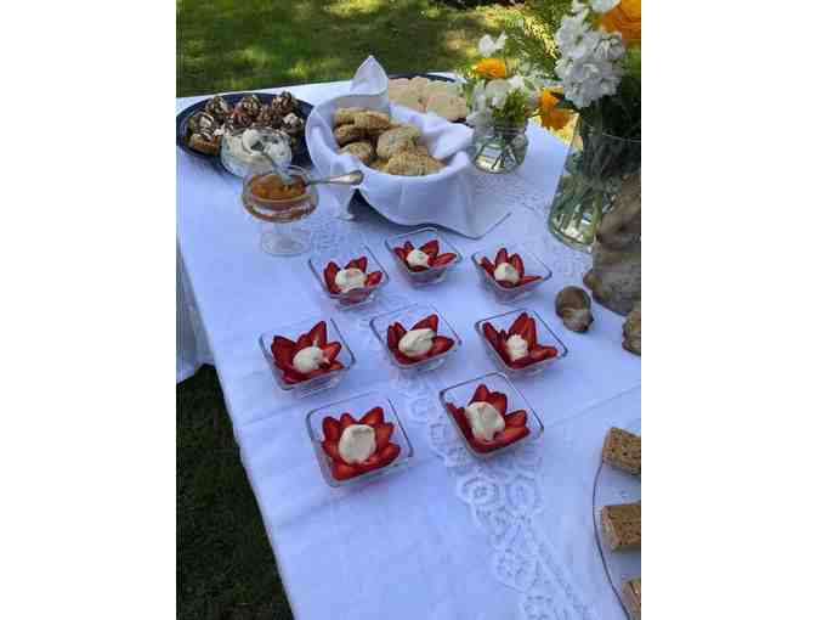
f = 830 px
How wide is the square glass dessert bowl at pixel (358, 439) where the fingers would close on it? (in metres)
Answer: About 0.10 m.
